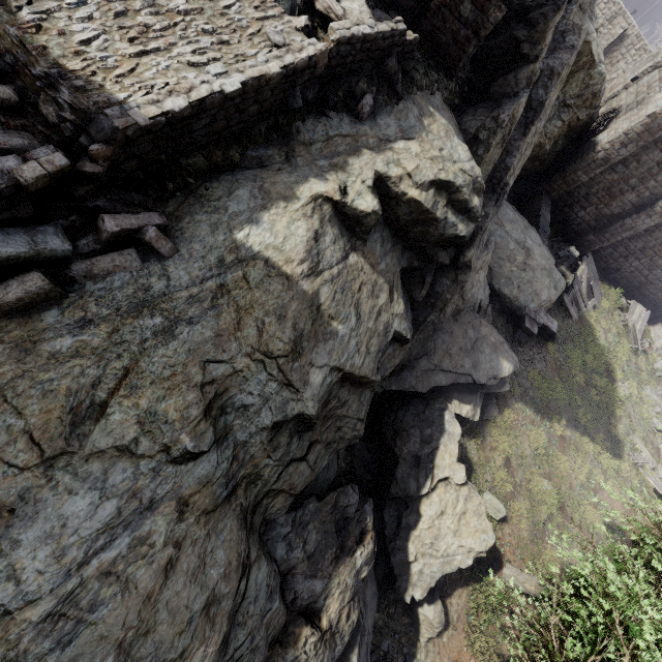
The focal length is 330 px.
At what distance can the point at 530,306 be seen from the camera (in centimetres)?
1628

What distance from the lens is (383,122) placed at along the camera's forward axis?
20.6 feet

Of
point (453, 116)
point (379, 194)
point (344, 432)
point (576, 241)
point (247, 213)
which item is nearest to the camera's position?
point (247, 213)

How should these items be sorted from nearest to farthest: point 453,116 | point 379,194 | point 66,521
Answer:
point 66,521
point 379,194
point 453,116

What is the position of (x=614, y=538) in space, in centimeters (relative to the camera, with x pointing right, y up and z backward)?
(1262, -922, -1471)

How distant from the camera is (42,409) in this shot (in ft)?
9.73

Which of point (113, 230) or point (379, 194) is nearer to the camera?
point (113, 230)

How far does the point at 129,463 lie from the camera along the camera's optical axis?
3.24 metres

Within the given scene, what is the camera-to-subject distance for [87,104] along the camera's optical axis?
3244 millimetres

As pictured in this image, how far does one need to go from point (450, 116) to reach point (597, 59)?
14079 mm

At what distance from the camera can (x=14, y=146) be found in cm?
300

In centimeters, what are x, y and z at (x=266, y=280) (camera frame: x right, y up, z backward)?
(-84, 65, -429)

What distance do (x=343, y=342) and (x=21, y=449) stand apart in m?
3.76

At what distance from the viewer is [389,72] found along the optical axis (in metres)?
6.27

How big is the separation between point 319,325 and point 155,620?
3577mm

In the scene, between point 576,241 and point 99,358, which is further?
point 576,241

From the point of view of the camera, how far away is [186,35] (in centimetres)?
397

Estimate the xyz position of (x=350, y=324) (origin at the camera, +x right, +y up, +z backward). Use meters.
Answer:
(0.31, 0.11, -5.28)

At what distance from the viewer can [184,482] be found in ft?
11.4

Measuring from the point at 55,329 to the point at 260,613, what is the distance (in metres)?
4.26

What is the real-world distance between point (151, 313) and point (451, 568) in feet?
30.9

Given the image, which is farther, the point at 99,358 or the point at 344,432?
the point at 344,432

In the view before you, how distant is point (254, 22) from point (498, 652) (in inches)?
651
